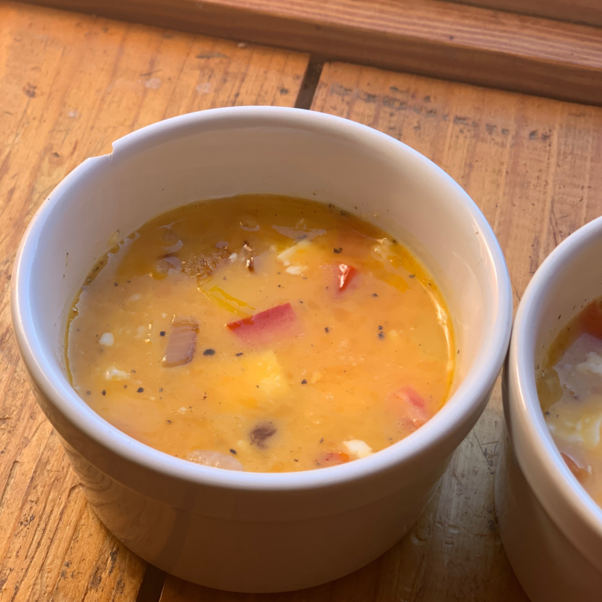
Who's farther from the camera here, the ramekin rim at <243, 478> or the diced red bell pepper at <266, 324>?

the diced red bell pepper

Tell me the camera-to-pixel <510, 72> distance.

approximately 319mm

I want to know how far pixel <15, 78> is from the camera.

approximately 317mm

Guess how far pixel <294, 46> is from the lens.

approximately 327mm

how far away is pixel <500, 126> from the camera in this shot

approximately 312mm

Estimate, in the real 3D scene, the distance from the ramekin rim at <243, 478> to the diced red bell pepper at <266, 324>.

approximately 55mm

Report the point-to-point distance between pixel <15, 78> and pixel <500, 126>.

approximately 135mm

